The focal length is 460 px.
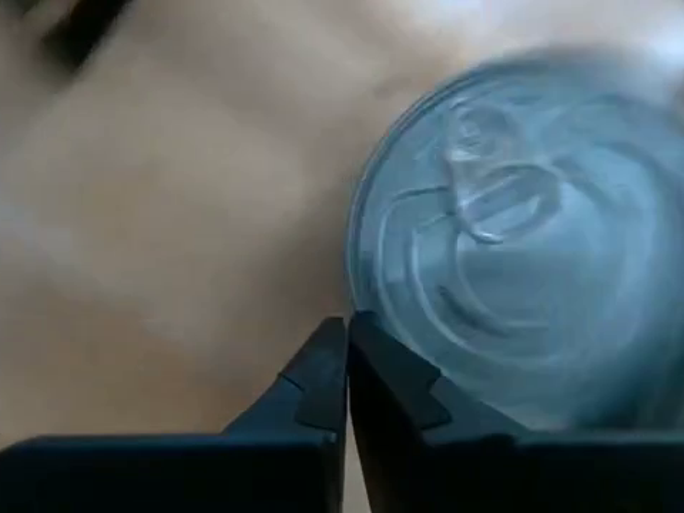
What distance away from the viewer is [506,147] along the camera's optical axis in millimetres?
149

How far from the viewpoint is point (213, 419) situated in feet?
0.41

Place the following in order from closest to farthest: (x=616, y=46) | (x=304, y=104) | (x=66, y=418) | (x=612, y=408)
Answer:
(x=66, y=418) < (x=304, y=104) < (x=612, y=408) < (x=616, y=46)

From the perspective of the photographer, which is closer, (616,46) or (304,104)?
(304,104)

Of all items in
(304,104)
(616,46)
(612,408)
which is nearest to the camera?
(304,104)

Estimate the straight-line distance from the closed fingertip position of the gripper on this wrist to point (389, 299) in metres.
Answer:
0.03

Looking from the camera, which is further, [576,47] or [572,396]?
[576,47]

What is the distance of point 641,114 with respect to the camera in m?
0.17

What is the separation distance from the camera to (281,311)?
13.4cm

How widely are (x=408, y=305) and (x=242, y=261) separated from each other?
5.0 cm

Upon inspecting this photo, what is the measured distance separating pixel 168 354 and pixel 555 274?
121mm

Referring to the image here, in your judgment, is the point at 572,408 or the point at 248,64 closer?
the point at 248,64

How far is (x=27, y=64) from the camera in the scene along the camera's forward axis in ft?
0.36

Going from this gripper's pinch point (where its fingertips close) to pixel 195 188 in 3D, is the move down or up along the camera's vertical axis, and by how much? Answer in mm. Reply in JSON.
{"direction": "up", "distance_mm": 38}

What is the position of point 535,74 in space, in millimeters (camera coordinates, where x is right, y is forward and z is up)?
(62, 153, 58)

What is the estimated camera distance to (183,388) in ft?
0.40

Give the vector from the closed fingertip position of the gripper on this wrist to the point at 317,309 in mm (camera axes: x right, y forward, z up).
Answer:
(-10, 28, 3)

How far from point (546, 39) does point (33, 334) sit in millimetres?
189

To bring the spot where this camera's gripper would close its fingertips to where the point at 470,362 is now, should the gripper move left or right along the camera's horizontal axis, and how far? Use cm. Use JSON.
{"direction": "right", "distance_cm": 3.7}

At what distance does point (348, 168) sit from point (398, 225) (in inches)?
0.91

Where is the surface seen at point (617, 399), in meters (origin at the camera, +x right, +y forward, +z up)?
(0.091, 0.160, -0.048)

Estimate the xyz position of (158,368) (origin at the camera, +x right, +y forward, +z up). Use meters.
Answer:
(-0.049, 0.121, -0.030)

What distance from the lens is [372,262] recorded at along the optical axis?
0.14 m

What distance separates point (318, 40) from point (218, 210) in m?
0.06

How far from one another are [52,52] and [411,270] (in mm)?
114

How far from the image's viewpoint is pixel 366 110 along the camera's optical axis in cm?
14.5

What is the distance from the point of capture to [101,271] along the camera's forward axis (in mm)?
116
